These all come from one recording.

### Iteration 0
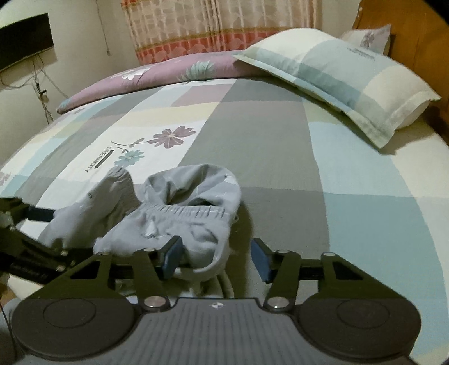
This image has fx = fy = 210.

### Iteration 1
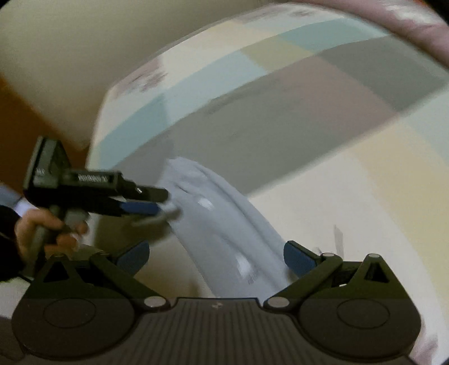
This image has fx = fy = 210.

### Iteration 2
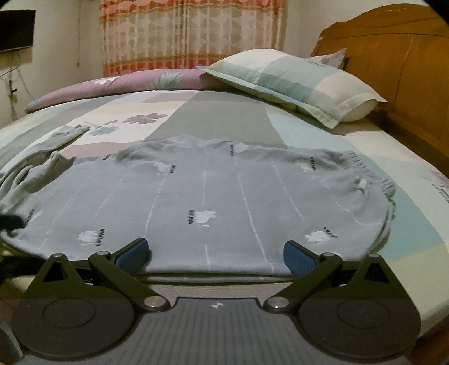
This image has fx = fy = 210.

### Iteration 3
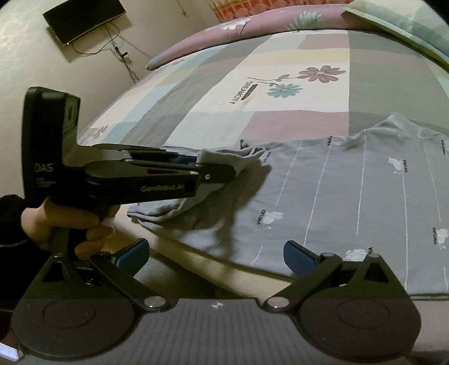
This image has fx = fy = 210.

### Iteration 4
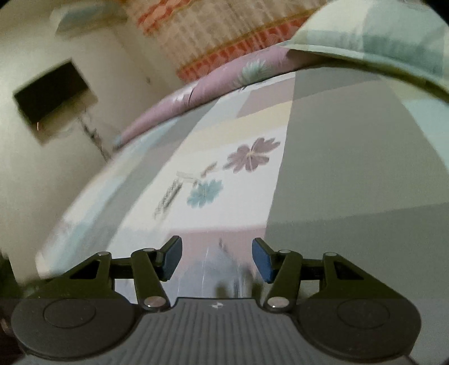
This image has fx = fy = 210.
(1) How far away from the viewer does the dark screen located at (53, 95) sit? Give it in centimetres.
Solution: 126.5 cm
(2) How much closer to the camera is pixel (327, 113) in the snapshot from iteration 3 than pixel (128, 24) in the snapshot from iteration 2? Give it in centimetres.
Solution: 151.5 cm
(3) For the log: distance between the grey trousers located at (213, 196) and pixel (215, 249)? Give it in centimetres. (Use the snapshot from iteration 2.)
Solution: 6.5 cm
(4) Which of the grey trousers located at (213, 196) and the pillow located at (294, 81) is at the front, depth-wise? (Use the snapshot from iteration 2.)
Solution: The grey trousers
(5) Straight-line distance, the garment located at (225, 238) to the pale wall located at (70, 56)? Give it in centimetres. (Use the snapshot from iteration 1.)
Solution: 119.7 cm
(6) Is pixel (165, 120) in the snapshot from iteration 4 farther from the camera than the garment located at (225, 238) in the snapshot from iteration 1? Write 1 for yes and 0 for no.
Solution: 1
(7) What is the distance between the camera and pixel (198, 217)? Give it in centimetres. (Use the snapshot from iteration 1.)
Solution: 24.1 cm
